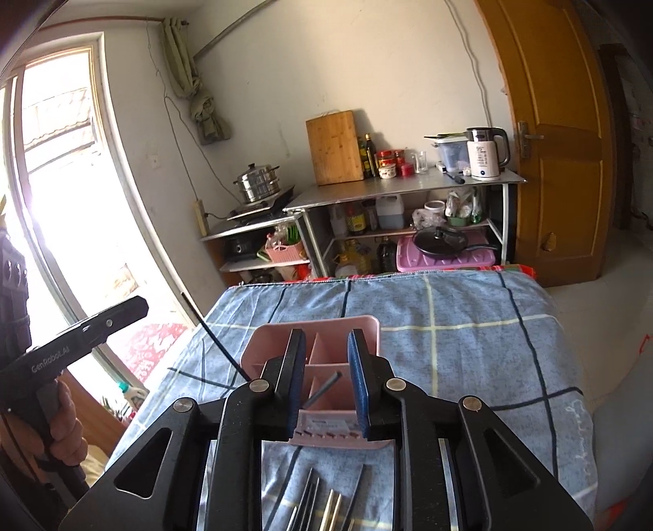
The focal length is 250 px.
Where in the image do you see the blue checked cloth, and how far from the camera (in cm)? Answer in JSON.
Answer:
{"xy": [469, 327], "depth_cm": 35.8}

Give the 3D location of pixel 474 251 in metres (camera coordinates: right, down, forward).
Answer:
(0.796, -0.120, 1.161)

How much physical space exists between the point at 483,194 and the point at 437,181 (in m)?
0.437

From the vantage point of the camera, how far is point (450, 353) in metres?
0.331

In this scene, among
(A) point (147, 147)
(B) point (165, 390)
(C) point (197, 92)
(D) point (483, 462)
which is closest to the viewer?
(D) point (483, 462)

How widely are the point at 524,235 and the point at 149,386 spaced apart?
2385 mm

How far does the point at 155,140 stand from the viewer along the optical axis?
110.2 cm

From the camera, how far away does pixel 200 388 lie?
15.77 inches

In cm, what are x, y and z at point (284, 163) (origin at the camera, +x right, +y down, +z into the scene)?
(-27.4, -75.6, 158.0)

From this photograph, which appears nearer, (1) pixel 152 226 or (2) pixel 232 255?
(1) pixel 152 226

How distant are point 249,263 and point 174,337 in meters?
0.991

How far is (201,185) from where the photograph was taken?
1.471 metres

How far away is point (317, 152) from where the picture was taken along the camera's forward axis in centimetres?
144.3

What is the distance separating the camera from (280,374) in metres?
0.088

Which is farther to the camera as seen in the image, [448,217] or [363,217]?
[363,217]

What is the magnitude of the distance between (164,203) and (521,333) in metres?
1.650

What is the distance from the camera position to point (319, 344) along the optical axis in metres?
0.277

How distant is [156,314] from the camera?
2231 mm
